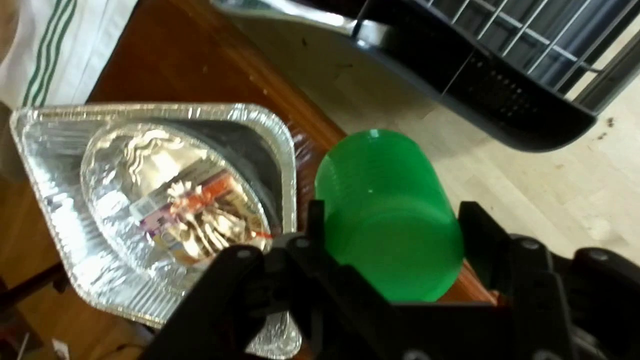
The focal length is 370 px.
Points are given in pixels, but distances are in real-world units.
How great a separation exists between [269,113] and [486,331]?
237 mm

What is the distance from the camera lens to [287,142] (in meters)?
0.292

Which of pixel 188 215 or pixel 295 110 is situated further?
pixel 188 215

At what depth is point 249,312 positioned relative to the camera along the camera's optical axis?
114 mm

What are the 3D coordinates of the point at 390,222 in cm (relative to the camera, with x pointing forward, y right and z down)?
(14.3, 2.6, 1.6)

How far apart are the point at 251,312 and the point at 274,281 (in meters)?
0.012

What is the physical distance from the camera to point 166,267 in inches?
17.68

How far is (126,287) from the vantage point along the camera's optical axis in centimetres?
44.5

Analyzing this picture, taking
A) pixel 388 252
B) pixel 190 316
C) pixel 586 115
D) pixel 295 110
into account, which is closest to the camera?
pixel 190 316

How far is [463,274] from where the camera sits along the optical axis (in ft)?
1.196

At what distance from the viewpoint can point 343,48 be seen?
0.473m

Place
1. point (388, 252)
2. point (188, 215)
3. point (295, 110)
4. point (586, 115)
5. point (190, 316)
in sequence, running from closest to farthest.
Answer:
1. point (190, 316)
2. point (388, 252)
3. point (586, 115)
4. point (295, 110)
5. point (188, 215)

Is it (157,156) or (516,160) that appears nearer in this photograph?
(157,156)

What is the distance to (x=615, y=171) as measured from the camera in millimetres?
421

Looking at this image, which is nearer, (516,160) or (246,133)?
(246,133)

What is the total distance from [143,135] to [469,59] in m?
0.310

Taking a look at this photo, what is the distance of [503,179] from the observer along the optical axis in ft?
1.527

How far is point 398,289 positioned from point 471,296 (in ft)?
0.827

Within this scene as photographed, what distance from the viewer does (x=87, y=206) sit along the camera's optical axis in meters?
0.430

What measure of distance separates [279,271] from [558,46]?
386 millimetres

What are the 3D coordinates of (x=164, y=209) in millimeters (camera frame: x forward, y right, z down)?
(417, -180, 32)

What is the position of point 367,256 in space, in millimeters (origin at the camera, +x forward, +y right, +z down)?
(148, 18, 30)

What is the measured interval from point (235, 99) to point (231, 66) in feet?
0.103
